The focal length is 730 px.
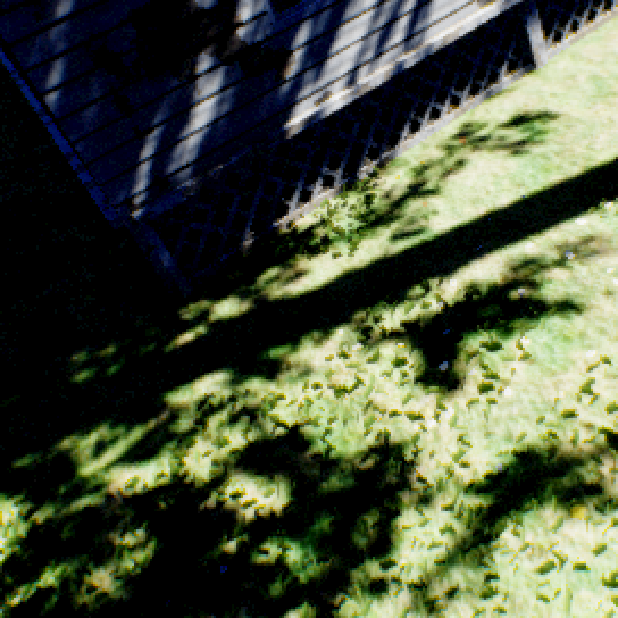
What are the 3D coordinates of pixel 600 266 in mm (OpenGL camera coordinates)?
(2366, 346, -5650)

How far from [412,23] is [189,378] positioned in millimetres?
4190

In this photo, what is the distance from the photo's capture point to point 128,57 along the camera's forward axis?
6259mm

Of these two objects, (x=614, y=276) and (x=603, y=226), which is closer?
(x=614, y=276)

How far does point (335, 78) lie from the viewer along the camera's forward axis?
7.19m

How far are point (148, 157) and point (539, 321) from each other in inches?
149

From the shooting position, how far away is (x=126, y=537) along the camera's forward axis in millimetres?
5680

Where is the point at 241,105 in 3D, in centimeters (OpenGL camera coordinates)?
(-63, 198, -691)

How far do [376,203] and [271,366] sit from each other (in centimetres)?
221

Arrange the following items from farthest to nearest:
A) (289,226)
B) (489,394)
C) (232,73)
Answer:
1. (289,226)
2. (232,73)
3. (489,394)

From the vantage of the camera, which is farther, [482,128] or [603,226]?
[482,128]

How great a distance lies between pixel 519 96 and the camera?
802 centimetres

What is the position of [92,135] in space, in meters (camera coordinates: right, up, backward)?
(-1.86, 1.55, -6.45)

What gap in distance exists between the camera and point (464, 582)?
14.4 ft

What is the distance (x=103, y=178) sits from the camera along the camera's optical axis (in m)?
6.68

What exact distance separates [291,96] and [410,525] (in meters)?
4.25

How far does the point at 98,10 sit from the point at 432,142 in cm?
379

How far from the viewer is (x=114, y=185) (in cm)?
675

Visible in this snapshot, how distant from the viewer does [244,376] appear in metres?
6.41

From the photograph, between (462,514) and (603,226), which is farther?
(603,226)

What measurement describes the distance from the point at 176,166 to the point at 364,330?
2.41 m

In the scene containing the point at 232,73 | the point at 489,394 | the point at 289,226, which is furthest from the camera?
the point at 289,226

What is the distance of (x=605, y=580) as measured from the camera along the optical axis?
4008 millimetres
